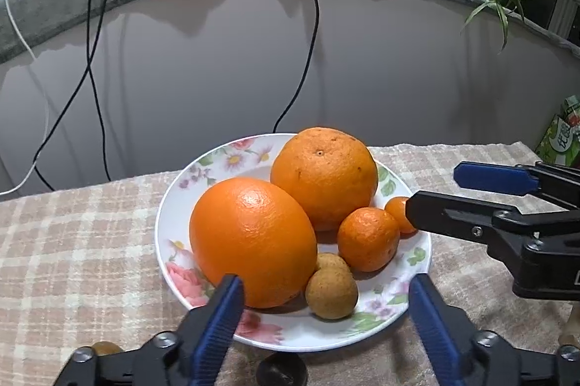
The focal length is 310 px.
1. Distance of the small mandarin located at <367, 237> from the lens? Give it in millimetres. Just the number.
170
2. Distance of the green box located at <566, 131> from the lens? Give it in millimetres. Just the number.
595
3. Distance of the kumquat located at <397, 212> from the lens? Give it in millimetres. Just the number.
190
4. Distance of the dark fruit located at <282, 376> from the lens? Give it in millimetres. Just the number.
130
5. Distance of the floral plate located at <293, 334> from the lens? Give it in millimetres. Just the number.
138
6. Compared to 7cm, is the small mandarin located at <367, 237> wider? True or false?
false
